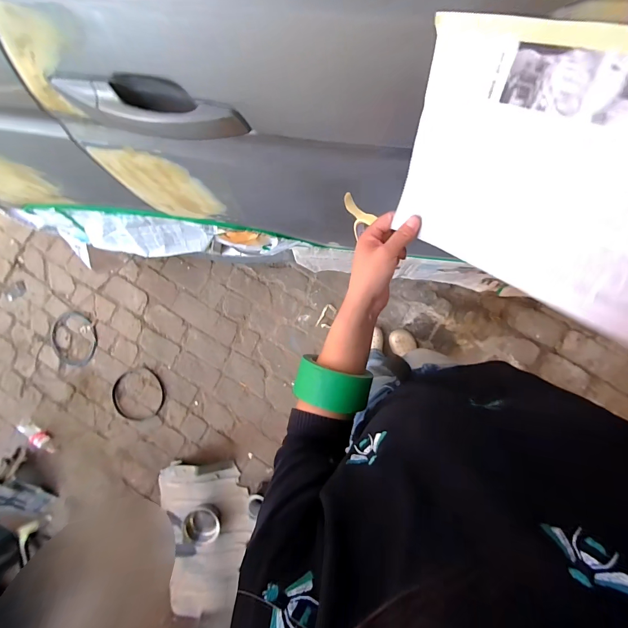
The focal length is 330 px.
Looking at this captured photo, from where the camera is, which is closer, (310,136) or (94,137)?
(310,136)

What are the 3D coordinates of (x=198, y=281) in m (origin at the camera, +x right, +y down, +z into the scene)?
(-0.563, -0.158, 1.586)

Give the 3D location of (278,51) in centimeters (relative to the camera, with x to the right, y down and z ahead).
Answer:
(-4.3, -32.1, 39.9)

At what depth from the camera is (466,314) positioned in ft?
4.641

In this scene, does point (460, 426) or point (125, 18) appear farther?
point (125, 18)

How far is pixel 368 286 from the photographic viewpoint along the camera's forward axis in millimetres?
380

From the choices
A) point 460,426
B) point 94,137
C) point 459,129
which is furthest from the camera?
point 94,137

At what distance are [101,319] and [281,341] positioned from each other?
0.947 metres

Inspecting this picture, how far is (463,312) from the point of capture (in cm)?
141.6

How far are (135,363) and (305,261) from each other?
3.635 feet

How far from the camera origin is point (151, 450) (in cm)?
163.5

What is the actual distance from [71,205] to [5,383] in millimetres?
1587

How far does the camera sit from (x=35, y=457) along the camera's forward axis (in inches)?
64.93

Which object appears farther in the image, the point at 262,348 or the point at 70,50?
the point at 262,348

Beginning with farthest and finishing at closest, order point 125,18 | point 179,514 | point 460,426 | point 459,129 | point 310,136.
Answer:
point 179,514 → point 310,136 → point 125,18 → point 459,129 → point 460,426

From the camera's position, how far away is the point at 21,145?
579mm

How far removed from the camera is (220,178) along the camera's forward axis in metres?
0.576

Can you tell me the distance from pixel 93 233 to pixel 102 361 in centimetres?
106.7

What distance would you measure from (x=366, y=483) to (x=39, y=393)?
2197 mm

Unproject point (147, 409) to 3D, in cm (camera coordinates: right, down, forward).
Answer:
(-82.0, 47.2, 161.1)

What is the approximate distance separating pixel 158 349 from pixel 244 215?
1.195 m

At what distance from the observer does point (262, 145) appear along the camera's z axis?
48.4 cm

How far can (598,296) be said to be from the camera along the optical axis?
0.931 ft
